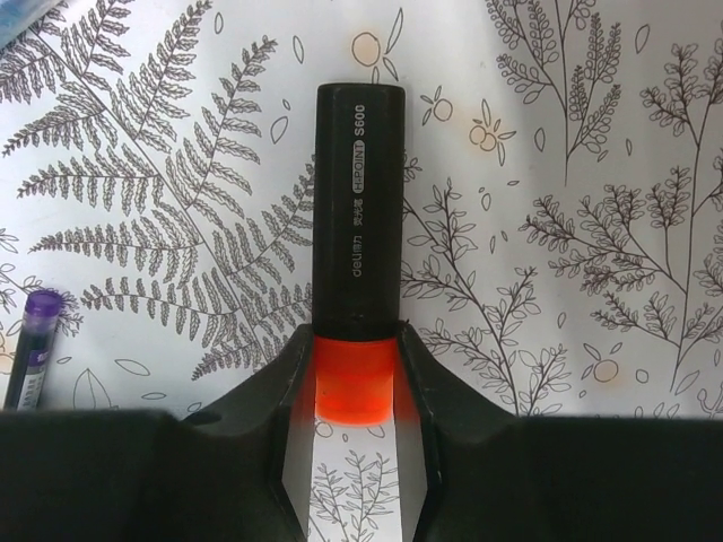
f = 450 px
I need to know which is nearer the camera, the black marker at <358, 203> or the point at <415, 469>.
point at <415, 469>
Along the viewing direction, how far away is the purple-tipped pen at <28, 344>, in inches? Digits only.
5.7
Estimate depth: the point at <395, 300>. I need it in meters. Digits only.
0.137
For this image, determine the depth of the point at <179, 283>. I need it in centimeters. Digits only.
14.7
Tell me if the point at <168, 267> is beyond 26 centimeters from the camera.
No
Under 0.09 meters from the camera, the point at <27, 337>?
No
